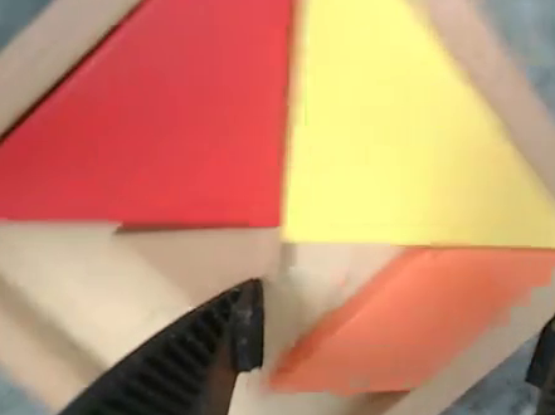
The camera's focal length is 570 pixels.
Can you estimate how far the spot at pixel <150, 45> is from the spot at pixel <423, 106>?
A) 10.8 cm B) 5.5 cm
B
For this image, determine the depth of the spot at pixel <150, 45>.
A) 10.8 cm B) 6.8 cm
A
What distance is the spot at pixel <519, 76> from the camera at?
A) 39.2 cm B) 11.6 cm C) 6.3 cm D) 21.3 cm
B
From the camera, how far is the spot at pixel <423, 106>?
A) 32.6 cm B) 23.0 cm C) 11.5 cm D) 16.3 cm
C
